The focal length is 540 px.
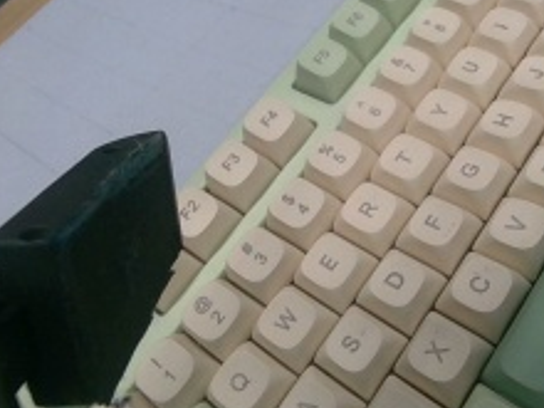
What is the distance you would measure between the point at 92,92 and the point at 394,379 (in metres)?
0.233

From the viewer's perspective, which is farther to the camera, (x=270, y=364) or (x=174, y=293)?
(x=174, y=293)

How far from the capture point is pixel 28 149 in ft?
0.957

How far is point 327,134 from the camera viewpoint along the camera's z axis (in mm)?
163

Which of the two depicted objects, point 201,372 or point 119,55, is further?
point 119,55

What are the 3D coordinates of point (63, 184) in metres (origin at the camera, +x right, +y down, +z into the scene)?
(-0.031, -0.003, 0.087)

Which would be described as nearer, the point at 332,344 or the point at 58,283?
the point at 58,283

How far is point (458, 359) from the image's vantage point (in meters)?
0.118

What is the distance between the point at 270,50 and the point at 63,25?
16.2 centimetres

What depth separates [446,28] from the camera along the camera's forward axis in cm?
16.7

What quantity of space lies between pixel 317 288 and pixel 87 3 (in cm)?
28.6

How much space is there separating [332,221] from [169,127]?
0.126 meters

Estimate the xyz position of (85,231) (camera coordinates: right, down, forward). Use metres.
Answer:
(-0.025, 0.004, 0.077)

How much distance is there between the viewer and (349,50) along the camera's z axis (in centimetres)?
17.9

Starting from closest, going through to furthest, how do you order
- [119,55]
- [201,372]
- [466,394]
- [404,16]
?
[466,394] → [201,372] → [404,16] → [119,55]

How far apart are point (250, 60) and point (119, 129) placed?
0.071 m

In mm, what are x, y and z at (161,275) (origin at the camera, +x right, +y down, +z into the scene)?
(-19, 13, 100)

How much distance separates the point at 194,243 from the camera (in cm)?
16.3

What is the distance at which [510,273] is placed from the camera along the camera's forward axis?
4.81 inches

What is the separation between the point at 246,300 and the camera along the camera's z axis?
149mm

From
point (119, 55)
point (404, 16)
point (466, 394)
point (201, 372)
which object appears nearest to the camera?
point (466, 394)

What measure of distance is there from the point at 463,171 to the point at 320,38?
0.076 m

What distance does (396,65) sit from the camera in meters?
0.167
